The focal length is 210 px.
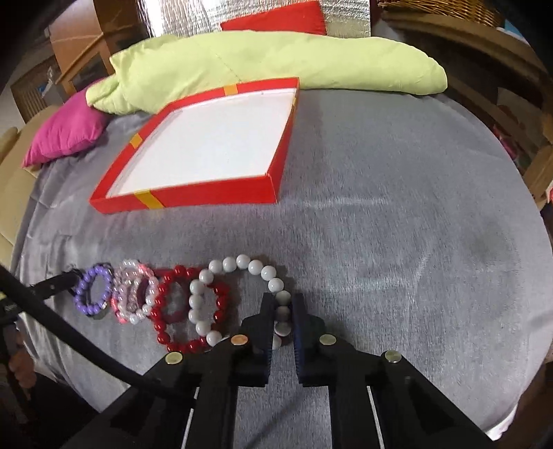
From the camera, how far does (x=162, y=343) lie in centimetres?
11.9

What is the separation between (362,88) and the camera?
29.2cm

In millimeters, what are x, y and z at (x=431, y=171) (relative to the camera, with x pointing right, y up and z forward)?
(160, 76, 172)

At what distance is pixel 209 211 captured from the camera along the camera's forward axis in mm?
178

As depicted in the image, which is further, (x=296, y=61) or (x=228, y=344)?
(x=296, y=61)

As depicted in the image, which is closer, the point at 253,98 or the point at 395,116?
the point at 395,116

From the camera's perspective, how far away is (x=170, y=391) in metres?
0.045

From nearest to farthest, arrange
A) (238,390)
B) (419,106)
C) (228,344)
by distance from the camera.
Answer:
(228,344) < (238,390) < (419,106)

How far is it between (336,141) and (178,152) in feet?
0.646

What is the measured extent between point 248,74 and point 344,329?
421mm

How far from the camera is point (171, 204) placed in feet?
0.609

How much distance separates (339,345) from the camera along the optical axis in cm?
7.0

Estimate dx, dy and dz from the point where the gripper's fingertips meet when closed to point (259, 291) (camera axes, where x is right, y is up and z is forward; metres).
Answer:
(-0.014, 0.005, 0.006)

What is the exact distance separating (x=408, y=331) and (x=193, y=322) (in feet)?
0.452

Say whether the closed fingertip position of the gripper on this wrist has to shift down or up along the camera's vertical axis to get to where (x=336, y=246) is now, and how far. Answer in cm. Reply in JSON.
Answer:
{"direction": "up", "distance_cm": 3.4}

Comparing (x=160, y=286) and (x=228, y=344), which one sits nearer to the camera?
(x=228, y=344)

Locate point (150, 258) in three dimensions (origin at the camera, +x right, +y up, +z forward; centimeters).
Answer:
(-11.5, -1.3, 16.3)

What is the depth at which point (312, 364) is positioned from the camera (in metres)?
0.065

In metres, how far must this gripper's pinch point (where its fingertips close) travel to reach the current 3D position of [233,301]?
0.032

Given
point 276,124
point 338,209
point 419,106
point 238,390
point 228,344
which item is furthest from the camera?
point 419,106

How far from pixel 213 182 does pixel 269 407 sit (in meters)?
0.167

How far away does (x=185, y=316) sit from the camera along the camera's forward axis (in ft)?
0.438

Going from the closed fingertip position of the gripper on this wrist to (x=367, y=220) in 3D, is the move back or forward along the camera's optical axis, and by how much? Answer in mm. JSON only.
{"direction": "forward", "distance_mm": 22}

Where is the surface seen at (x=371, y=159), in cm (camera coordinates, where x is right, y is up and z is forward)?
(9.2, 8.4, 18.8)

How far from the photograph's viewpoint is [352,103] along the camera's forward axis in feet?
0.869

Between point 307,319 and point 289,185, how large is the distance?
0.403 ft

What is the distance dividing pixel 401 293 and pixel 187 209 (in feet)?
0.619
